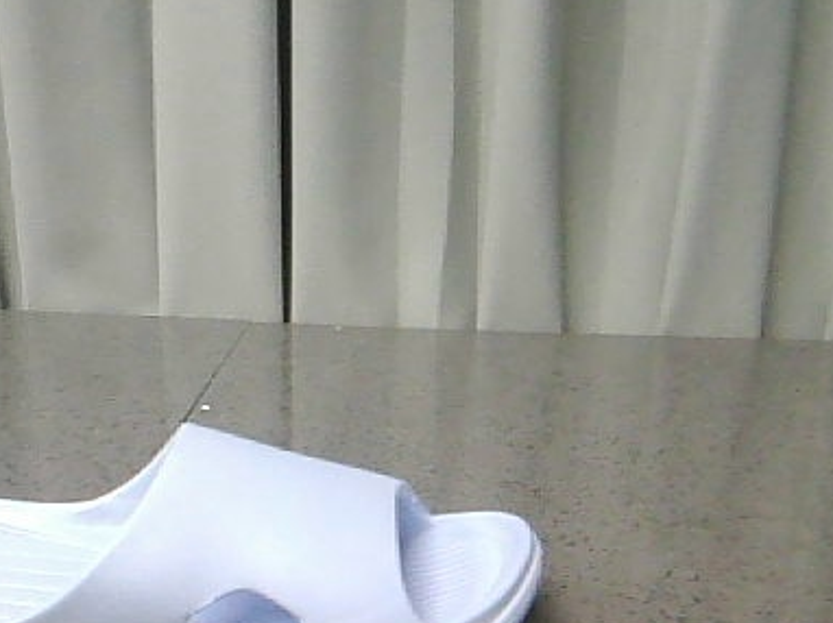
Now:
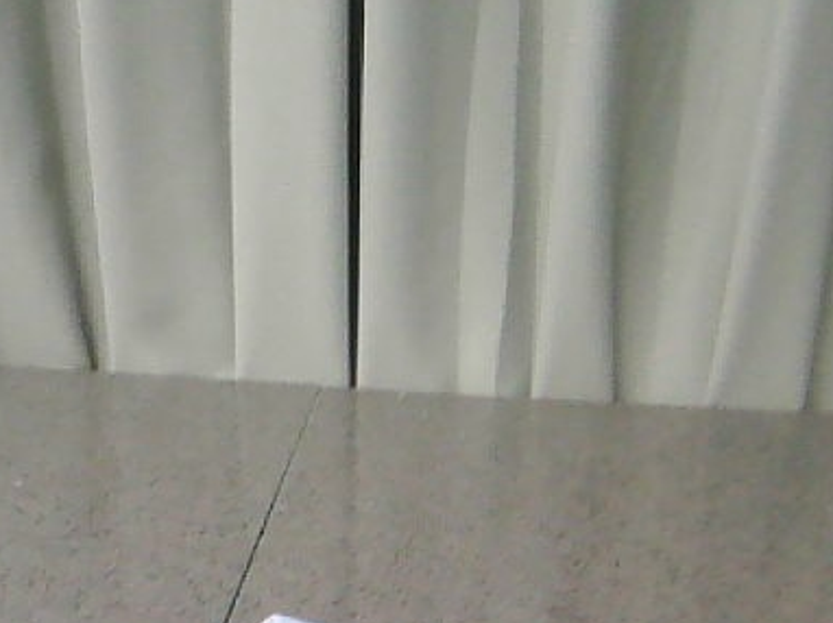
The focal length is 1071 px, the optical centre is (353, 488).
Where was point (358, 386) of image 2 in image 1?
[292, 322]
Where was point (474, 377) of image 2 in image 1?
[416, 314]
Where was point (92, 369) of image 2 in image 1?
[3, 308]
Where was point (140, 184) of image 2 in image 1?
[54, 99]
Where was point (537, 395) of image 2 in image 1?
[483, 327]
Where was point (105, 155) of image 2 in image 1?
[15, 67]
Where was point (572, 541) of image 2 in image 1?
[523, 431]
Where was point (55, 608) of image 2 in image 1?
out of view
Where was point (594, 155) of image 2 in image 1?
[534, 54]
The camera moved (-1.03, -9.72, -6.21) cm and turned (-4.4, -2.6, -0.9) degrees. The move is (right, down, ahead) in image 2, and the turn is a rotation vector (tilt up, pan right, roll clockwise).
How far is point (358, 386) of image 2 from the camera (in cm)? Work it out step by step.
Match in image 1: (292, 322)
Lens distortion: small
Without the rotation = (292, 322) rotated by (4.4, 2.6, 0.9) degrees = (343, 236)
Shift in y = 236 - 386 = -150 px
Pixels from centre = 236 - 488 = -252 px
Depth = (focal length * move down - pixels from centre * move ahead) / shift = (1071 * (-9.72) - (-252) * (-6.21)) / (-150) = (-10410.12 - 1564.92) / (-150) = -11975.04 / (-150) = 79.8 cm
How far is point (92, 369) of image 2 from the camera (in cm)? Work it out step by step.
Match in image 1: (3, 308)
Lens distortion: small
Without the rotation = (3, 308) rotated by (4.4, 2.6, 0.9) degrees = (54, 220)
Shift in y = 220 - 369 = -149 px
Pixels from centre = 220 - 488 = -268 px
Depth = (focal length * move down - pixels from centre * move ahead) / shift = (1071 * (-9.72) - (-268) * (-6.21)) / (-149) = (-10410.12 - 1664.28) / (-149) = -12074.4 / (-149) = 81.0 cm
